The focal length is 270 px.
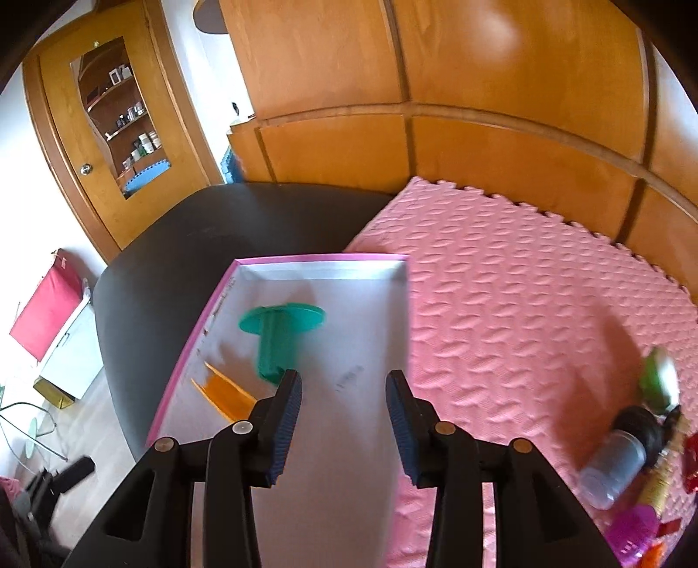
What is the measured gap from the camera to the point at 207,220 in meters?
0.56

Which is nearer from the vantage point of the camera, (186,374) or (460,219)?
(186,374)

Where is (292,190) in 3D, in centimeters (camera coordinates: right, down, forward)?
(-11.3, -25.2, 54.5)

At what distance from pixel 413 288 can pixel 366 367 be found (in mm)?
94

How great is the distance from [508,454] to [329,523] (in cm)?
13.0

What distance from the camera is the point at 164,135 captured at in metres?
1.19

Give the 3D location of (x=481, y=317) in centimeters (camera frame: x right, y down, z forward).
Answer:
(12.3, 1.1, 21.7)

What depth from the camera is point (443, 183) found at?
37.8 centimetres

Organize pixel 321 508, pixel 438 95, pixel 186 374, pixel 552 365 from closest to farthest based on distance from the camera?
pixel 321 508, pixel 552 365, pixel 186 374, pixel 438 95

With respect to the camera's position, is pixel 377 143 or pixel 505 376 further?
pixel 377 143

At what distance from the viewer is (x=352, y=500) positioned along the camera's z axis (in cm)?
14.0

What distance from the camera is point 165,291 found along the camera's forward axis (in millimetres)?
397

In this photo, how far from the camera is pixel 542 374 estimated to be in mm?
170

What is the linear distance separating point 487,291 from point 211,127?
1.85m

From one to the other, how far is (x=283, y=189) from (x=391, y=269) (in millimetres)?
428

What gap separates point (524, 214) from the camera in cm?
30.3

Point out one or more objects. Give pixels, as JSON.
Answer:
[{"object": "clear bottle", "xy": [615, 463]}]

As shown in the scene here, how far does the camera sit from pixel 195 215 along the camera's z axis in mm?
604
